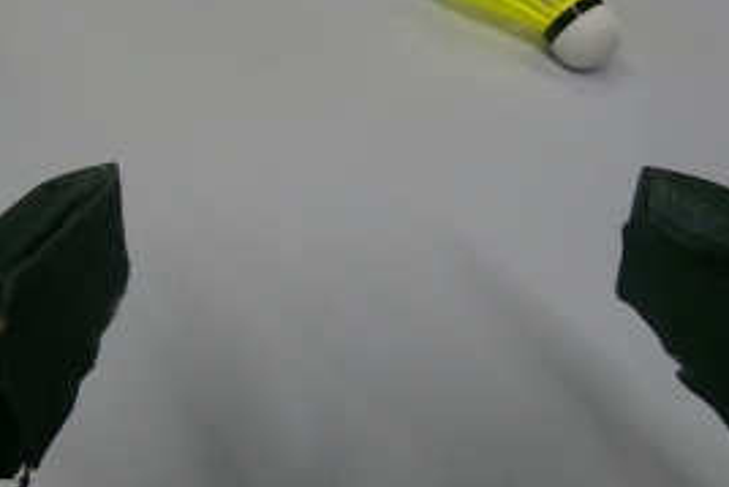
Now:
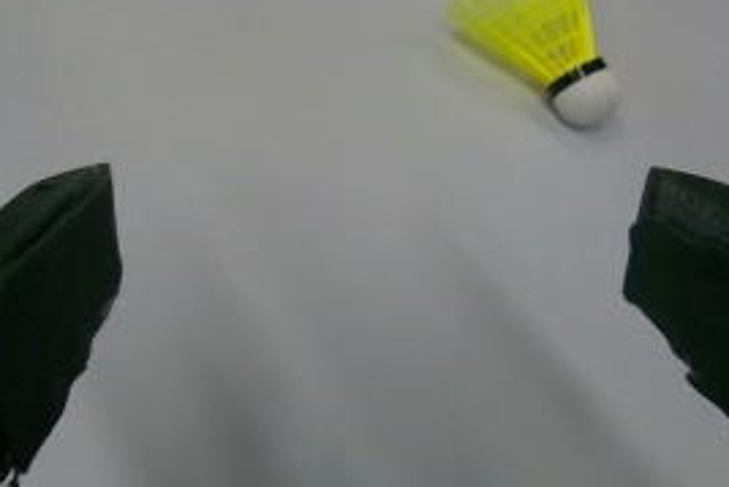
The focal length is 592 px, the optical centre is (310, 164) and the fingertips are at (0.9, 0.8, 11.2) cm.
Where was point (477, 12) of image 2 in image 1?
out of view
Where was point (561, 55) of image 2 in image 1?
out of view
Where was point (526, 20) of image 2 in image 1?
out of view
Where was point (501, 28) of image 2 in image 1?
out of view
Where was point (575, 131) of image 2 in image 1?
[578, 75]
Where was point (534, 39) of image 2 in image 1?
out of view
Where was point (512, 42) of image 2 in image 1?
out of view
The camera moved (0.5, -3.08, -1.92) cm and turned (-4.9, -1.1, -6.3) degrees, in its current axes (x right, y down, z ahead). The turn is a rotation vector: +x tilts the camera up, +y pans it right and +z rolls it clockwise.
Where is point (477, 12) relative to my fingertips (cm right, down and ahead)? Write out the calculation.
Same point in image 1: out of view, so can't triangulate
Depth by eye ≈ 26.9 cm
Right of the camera = (x - centre x) × depth / focal length = (477 - 310) × 26.9 / 592 = 7.6 cm
Down from the camera = (y - centre y) × depth / focal length = (12 - 164) × 26.9 / 592 = -6.9 cm
From the fingertips = (right, down, depth) - fingertips = (7.6, -6.9, 26.9) - (0.9, 0.8, 11.2) = (6.7, -7.7, 15.7) cm
Between the fingers? no
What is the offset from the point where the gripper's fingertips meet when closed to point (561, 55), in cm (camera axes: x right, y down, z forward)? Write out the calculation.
Same point in image 1: out of view, so can't triangulate
Depth by eye ≈ 25.1 cm
Right of the camera = (x - centre x) × depth / focal length = (561 - 310) × 25.1 / 592 = 10.6 cm
Down from the camera = (y - centre y) × depth / focal length = (55 - 164) × 25.1 / 592 = -4.6 cm
From the fingertips = (right, down, depth) - fingertips = (10.6, -4.6, 25.1) - (0.9, 0.8, 11.2) = (9.7, -5.4, 13.9) cm
Between the fingers? no
